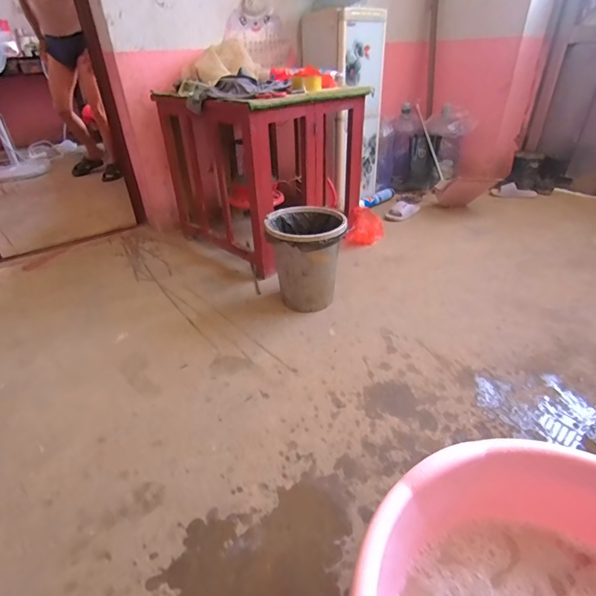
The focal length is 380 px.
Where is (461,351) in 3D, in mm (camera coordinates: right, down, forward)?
(481, 158, 1112)

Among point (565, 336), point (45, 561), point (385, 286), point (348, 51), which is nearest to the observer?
point (45, 561)

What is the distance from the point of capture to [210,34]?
1.576m

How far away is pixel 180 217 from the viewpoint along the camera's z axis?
1771 mm

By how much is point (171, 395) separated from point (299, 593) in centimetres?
55.8

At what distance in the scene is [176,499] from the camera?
78.2cm

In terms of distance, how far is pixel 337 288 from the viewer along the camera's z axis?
1425 millimetres

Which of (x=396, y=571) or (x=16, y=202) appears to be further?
(x=16, y=202)

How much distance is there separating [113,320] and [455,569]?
115.5 cm

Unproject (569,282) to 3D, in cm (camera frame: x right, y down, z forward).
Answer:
(100.7, -5.7, 140.7)

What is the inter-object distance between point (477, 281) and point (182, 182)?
1278 millimetres

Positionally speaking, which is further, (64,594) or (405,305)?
(405,305)

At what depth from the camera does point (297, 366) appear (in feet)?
3.590

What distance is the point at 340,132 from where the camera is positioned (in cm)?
184.9

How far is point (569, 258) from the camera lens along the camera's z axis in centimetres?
149.8

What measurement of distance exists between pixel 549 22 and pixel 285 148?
4.597 ft

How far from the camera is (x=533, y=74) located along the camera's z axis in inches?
79.00

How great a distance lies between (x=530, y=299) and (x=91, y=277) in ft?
5.402

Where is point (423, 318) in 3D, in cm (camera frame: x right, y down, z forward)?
(41.7, 6.7, 126.1)

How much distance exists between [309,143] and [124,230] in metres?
1.055

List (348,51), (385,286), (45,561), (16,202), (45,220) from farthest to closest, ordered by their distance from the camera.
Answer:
(16,202), (45,220), (348,51), (385,286), (45,561)

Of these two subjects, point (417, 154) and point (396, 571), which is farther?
point (417, 154)

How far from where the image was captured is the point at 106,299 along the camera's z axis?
4.509ft
